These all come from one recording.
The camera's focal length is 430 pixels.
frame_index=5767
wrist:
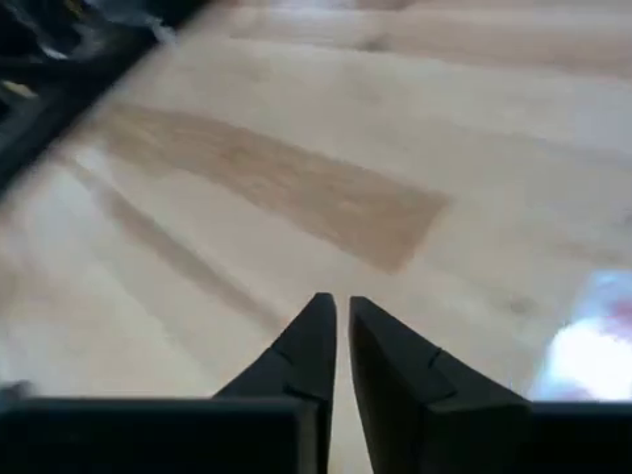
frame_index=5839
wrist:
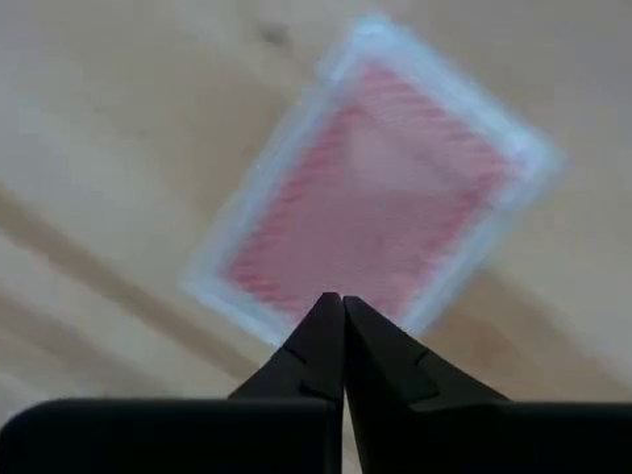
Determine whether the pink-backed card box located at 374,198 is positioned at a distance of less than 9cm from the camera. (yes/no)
no

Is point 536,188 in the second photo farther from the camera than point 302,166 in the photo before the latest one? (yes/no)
no

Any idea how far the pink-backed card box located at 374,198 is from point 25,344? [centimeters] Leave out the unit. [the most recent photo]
12.5

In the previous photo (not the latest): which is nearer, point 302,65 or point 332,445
point 332,445

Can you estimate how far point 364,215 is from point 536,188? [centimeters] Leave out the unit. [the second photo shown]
5.7

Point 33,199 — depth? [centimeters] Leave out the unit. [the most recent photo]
12.9

